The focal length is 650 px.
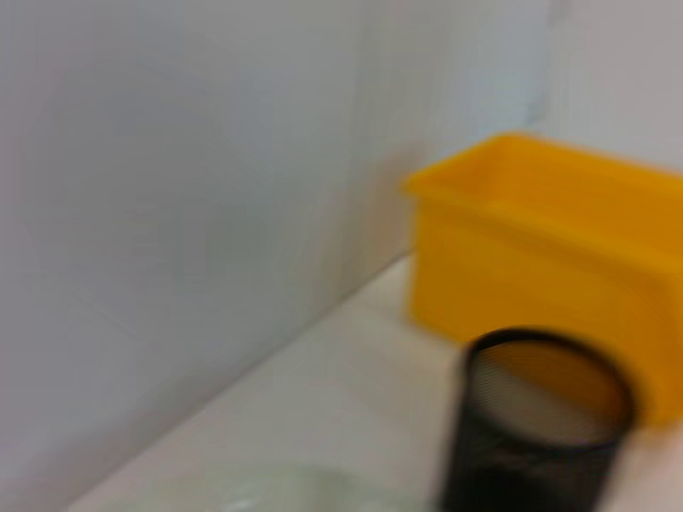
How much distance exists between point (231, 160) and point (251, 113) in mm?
31

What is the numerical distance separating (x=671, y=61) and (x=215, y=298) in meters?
0.591

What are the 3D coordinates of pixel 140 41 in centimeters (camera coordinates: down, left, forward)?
(-10.1, 8.9, 30.3)

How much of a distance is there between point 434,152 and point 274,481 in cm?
37.8

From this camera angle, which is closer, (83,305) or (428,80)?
(83,305)

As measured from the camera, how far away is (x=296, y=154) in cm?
44.0

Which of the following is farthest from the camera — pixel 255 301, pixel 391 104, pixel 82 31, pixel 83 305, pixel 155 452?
pixel 391 104

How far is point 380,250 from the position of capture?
0.594 m

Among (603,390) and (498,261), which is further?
(498,261)

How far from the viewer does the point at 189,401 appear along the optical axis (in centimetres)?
42.2

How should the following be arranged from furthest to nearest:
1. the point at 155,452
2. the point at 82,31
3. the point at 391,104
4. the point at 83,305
1. the point at 391,104
2. the point at 155,452
3. the point at 83,305
4. the point at 82,31

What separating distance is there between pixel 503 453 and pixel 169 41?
245 mm

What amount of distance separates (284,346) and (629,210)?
0.275m

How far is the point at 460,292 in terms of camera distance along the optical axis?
1.464 ft

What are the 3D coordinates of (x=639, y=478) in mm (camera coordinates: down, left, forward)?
(133, -184, 396)

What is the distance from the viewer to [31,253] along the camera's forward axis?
29.2cm

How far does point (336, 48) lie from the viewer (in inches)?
17.31

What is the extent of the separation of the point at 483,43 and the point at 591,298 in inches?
14.15

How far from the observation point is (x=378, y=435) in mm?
414

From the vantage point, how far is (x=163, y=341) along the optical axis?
387 millimetres

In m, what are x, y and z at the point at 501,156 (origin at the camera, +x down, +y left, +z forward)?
(-0.084, -0.137, 0.533)

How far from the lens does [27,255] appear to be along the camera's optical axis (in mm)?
291

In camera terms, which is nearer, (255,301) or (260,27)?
(260,27)
